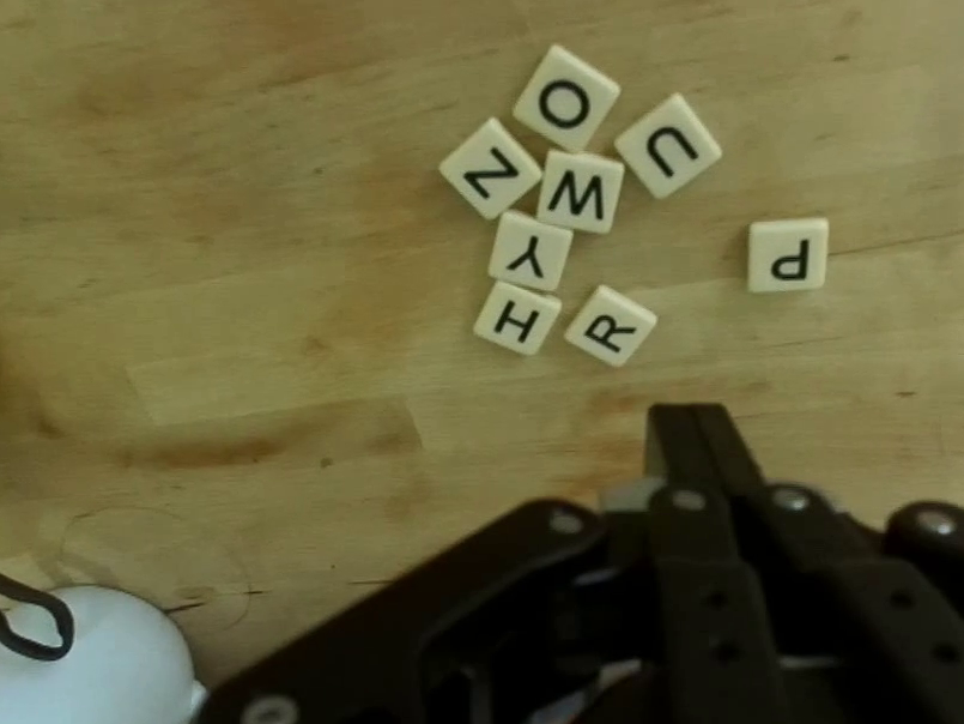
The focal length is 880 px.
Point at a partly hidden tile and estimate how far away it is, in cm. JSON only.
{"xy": [668, 148], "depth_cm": 20.6}
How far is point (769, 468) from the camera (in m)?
0.266
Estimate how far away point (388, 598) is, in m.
0.104
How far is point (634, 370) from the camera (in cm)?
24.9
